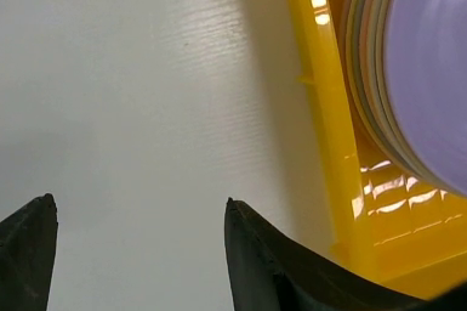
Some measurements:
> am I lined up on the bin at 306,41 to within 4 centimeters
no
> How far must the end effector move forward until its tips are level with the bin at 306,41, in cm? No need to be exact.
Around 13 centimeters to go.
